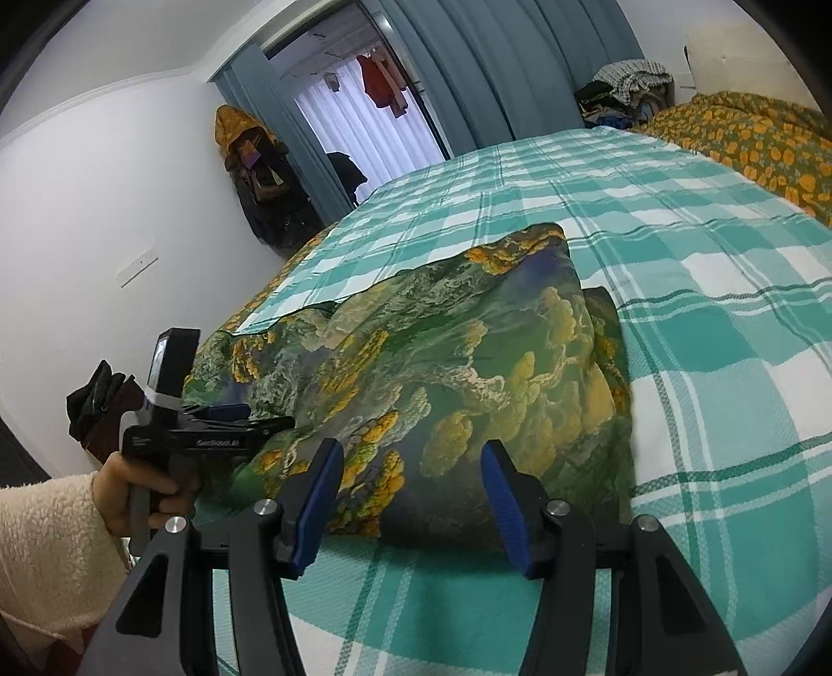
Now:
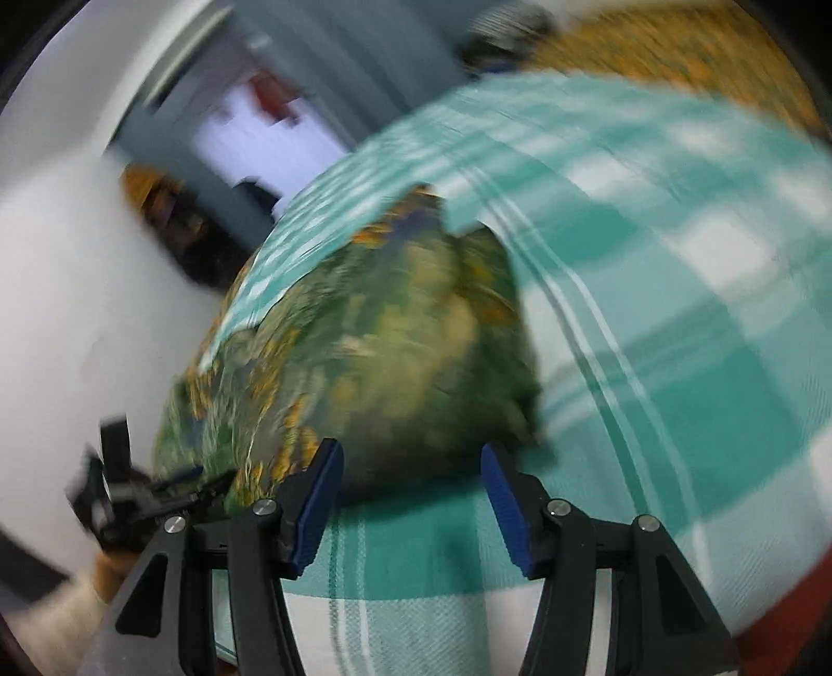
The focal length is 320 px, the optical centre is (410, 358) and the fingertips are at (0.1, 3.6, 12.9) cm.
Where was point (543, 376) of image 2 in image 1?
[643, 475]
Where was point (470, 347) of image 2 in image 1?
[608, 428]
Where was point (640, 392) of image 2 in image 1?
[720, 517]
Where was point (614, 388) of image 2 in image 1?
[702, 507]
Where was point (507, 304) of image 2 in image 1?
[625, 385]
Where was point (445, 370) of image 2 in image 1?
[579, 444]
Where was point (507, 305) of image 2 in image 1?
[625, 386]
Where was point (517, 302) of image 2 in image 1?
[629, 384]
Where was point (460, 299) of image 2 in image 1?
[599, 370]
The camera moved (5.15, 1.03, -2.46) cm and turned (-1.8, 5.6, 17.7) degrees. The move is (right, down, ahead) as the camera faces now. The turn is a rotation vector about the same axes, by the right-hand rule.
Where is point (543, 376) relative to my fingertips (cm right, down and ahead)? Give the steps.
Same point in image 1: (643, 475)
Lens distortion: too large to triangulate
Depth by eye ≈ 16.8 cm
Right of the camera ≈ 7.4 cm
Down from the camera ≈ 1.0 cm
Offset = (right, down, depth) − fingertips = (7.4, 1.0, 16.8) − (0.1, 3.6, 12.9) = (7.3, -2.6, 3.9) cm
Between the fingers? no
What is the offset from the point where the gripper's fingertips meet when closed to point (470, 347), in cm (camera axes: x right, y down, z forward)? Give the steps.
Same point in image 1: (608, 428)
Lens distortion: too large to triangulate
Depth by eye ≈ 16.4 cm
Right of the camera = (x − centre x) × depth ÷ focal length = (470 − 410) × 16.4 ÷ 320 = 3.1 cm
Down from the camera = (y − centre y) × depth ÷ focal length = (347 − 358) × 16.4 ÷ 320 = -0.6 cm
Offset = (right, down, depth) − fingertips = (3.1, -0.6, 16.4) − (0.1, 3.6, 12.9) = (3.0, -4.2, 3.5) cm
Between the fingers? no
